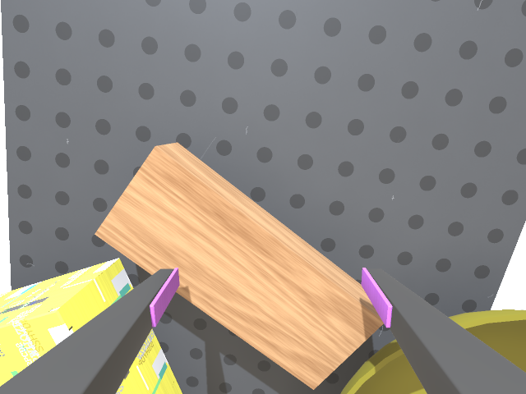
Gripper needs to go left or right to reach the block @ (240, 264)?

left

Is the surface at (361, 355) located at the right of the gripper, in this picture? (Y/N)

Y.

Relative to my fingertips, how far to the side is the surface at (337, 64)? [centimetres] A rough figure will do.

right: 3

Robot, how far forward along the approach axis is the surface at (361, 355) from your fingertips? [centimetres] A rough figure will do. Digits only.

4

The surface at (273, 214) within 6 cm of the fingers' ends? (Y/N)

Y.

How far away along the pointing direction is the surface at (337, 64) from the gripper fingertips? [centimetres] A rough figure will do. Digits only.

4

